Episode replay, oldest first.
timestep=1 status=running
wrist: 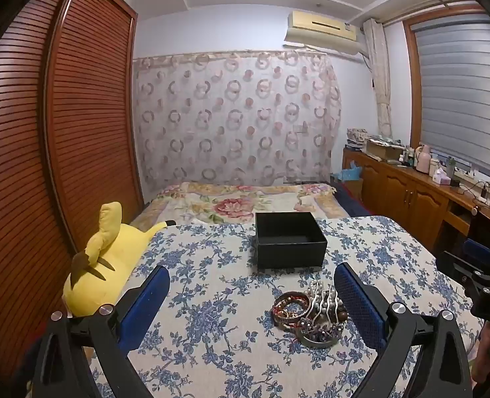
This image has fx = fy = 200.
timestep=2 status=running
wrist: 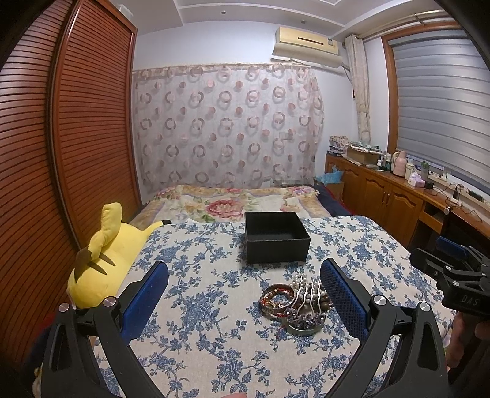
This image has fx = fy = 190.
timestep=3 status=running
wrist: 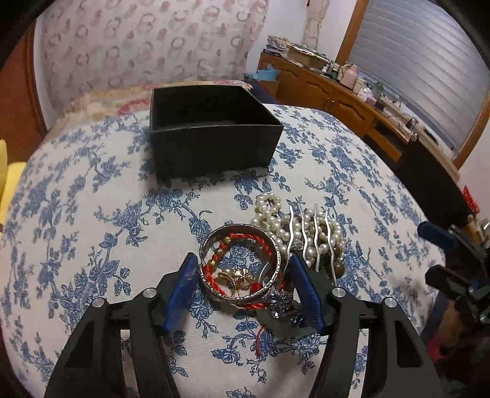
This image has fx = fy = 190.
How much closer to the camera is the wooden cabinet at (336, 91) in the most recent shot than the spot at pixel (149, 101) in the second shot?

0.61 m

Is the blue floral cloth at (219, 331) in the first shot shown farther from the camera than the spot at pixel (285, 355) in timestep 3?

Yes

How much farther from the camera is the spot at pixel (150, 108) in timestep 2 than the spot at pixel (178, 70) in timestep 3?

0.32 m

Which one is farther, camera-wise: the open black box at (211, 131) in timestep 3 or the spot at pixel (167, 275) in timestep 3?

The open black box at (211, 131) in timestep 3

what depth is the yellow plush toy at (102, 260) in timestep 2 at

Approximately 0.46 m

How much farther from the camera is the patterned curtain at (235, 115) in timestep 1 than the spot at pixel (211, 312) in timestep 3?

1.92 m

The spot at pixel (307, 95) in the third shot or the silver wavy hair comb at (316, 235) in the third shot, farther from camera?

The spot at pixel (307, 95) in the third shot

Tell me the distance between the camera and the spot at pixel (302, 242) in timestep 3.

Approximately 0.13 m

